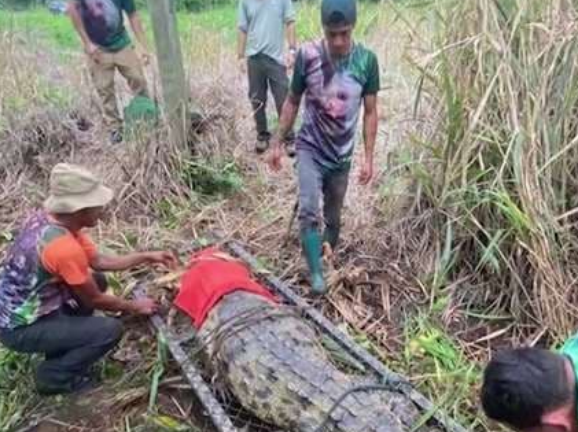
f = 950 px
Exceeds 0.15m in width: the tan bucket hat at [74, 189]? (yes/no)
yes

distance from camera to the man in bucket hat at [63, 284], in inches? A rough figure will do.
It's roughly 189in from the lens.

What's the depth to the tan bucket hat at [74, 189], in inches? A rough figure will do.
Close to 172in.

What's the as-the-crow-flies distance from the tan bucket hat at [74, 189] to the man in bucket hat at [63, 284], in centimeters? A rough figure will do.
roughly 66cm

